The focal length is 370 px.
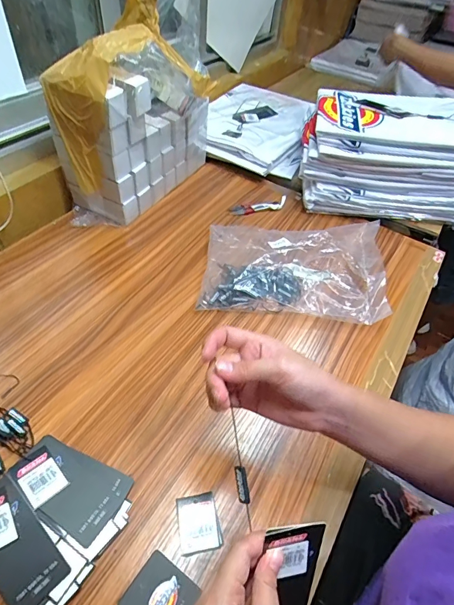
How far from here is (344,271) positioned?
0.58 metres

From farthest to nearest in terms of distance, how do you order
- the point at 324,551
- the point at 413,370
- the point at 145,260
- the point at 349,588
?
the point at 413,370, the point at 145,260, the point at 349,588, the point at 324,551

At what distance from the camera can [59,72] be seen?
52.1 centimetres

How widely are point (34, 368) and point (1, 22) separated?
514mm

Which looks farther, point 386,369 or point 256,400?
point 386,369

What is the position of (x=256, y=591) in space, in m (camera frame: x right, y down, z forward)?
(0.020, 0.200, 0.257)

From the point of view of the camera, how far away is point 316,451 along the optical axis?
41.4cm

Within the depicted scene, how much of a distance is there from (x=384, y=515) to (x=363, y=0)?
1.74 m

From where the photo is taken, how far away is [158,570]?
334 millimetres

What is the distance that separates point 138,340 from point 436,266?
528 millimetres

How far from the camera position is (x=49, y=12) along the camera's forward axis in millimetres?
715

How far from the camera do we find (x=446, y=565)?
0.763ft

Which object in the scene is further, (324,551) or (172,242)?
(172,242)

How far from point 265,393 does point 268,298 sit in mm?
236

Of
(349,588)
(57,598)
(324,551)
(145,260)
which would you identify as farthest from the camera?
(145,260)

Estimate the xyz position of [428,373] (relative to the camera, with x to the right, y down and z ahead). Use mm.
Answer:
(554, 196, 1021)

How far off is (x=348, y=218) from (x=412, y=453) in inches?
19.81

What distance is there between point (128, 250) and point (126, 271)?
4.7cm

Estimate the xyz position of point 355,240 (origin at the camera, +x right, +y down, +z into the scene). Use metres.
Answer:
(0.216, -0.105, 0.627)

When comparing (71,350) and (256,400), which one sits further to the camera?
(71,350)

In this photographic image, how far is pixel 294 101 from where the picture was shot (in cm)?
96.0

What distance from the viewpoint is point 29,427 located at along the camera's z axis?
0.41 m

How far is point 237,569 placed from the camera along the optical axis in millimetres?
252
